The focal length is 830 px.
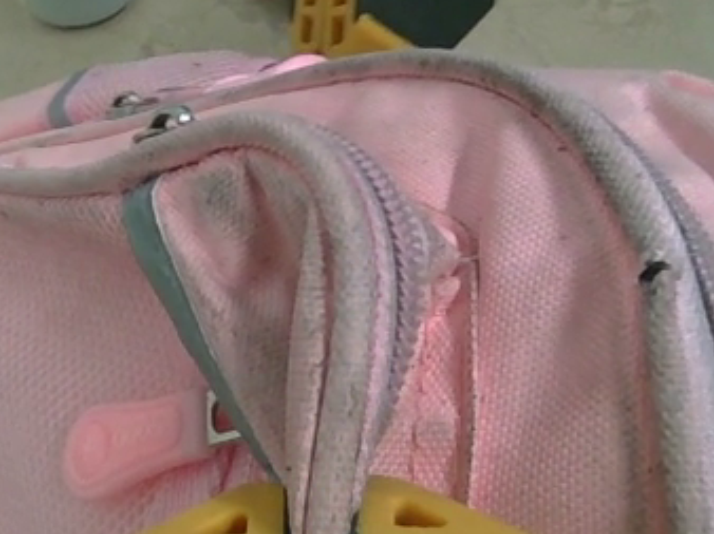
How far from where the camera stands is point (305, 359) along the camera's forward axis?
0.09 metres

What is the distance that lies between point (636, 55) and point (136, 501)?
0.43m

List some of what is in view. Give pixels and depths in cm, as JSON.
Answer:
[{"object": "backpack", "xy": [529, 349], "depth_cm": 12.5}]

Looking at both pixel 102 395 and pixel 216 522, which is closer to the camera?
pixel 216 522

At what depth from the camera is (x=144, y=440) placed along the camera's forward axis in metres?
0.14

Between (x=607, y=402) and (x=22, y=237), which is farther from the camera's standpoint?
(x=22, y=237)

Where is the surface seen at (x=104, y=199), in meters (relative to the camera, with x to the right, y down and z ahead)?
(-0.044, -0.012, 0.142)

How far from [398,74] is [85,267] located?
0.230 feet

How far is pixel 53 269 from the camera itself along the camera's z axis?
156mm

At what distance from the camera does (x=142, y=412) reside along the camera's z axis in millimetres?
146

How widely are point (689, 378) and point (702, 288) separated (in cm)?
1.5

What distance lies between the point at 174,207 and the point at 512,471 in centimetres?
6.4

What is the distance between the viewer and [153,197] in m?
0.13

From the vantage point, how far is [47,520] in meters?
0.15

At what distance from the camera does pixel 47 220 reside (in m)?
0.15

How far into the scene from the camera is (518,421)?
0.12 metres

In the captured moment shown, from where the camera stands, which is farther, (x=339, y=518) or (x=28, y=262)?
(x=28, y=262)

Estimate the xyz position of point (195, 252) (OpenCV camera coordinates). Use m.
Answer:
(-0.025, -0.002, 0.127)
